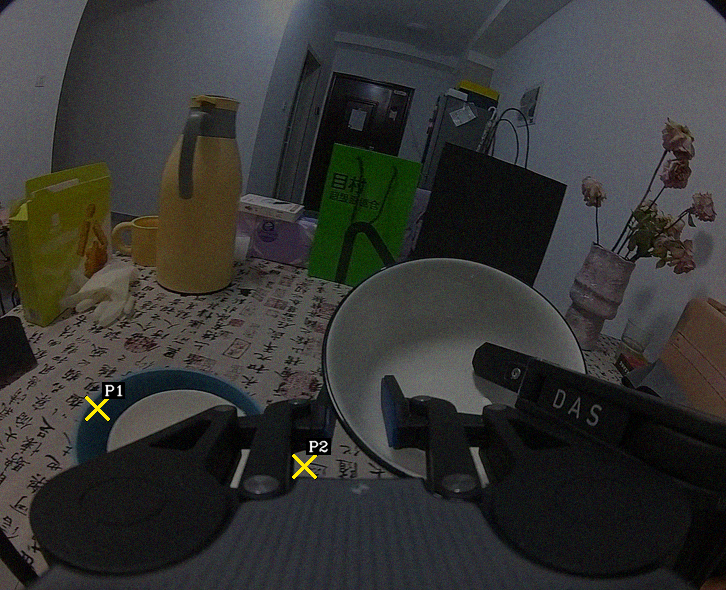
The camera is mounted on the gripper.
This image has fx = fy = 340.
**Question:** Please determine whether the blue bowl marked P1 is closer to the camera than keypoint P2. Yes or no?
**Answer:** Yes

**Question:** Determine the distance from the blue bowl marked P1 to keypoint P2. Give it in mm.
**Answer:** About 193 mm apart.

